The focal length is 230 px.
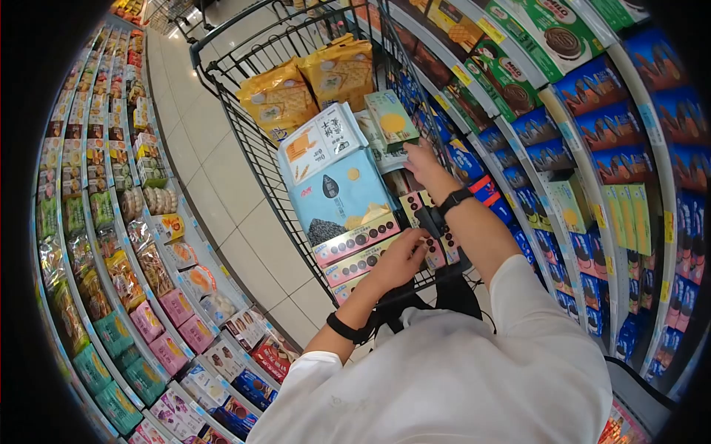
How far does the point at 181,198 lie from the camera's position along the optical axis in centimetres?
124.7

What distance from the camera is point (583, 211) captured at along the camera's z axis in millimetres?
528

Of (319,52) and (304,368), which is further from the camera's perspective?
(319,52)

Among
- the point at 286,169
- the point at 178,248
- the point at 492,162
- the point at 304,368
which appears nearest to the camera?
the point at 304,368

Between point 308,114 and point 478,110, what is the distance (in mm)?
639

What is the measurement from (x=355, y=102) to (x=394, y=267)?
52.8cm

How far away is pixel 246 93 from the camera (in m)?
0.428

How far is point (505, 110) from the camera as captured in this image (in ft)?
1.833

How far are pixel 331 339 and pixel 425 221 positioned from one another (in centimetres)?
28.8

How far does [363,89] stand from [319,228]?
0.430 m

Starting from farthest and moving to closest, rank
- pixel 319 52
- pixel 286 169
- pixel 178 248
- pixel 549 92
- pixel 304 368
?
pixel 178 248, pixel 286 169, pixel 319 52, pixel 549 92, pixel 304 368

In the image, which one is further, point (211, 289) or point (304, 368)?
point (211, 289)

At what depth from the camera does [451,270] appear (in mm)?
584

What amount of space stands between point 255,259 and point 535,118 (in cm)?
172.5

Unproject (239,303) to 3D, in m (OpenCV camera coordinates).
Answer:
(-0.968, 0.525, 1.336)

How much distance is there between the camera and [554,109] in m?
0.364

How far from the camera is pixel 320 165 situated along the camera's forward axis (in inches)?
22.55

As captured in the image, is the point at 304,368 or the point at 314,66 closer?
the point at 304,368

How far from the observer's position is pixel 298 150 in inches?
23.12

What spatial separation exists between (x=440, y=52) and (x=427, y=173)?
519mm

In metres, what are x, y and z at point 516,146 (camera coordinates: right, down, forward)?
(0.476, -0.282, 0.627)

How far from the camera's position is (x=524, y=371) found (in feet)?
0.498

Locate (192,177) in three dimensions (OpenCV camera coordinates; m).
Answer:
(-1.431, -0.403, 1.311)
